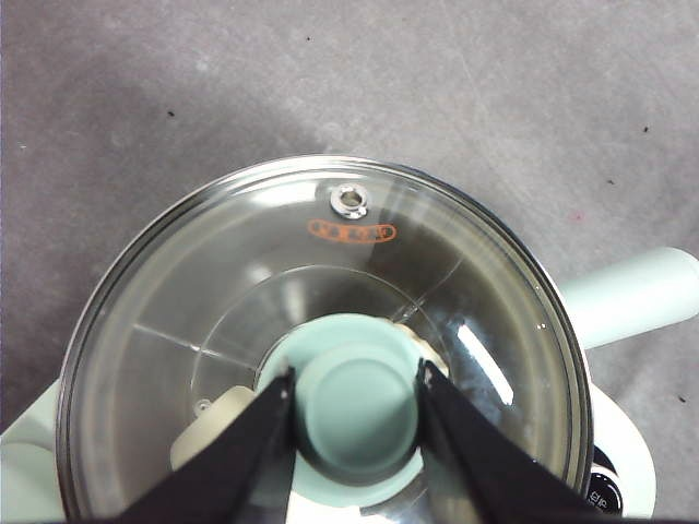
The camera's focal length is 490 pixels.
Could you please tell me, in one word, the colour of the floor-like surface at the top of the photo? Grey
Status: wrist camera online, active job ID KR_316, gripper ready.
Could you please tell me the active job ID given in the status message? The active job ID is KR_316.
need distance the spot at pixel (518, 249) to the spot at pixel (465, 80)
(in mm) It's about 214 millimetres.
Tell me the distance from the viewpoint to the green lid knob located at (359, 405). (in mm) Looks like 107 millimetres.
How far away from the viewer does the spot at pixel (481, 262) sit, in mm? Depth: 171 millimetres.
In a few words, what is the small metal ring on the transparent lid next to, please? An orange marking
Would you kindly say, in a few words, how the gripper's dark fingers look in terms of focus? Blurry and out of focus
